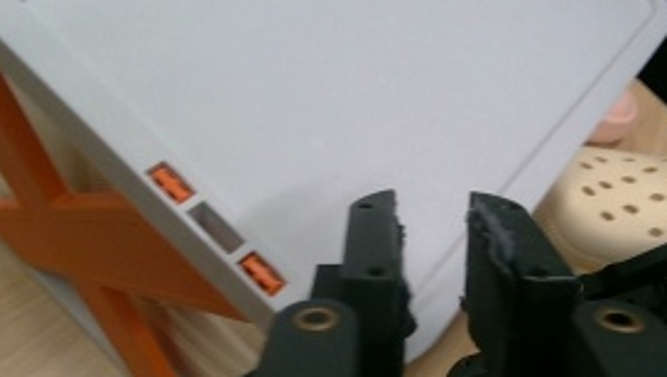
Input: Does pixel x=552, y=216 fall at a range of less than 20 cm from the camera? Write 1 for yes and 0 for no.
Output: 0
Input: Is pixel x=138, y=336 more in the foreground than pixel x=351, y=96? Write 1 for yes and 0 for no.
Output: 0
Input: Find the difference in distance from the camera, pixel x=288, y=40 versus pixel x=256, y=143.
Output: 2.1 cm
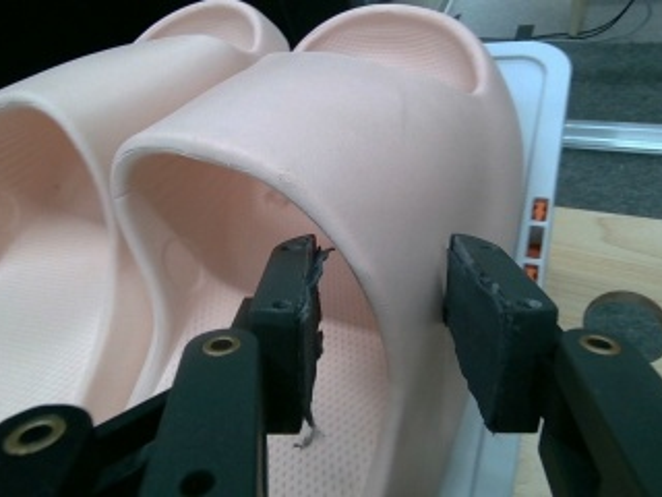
Input: Does pixel x=551, y=88 fall at a range of less than 40 cm from the camera? Write 1 for yes and 0 for no.
Output: 1
Input: Is pixel x=79, y=295 more in the foreground than pixel x=344, y=137? Write 1 for yes and 0 for no.
Output: 0
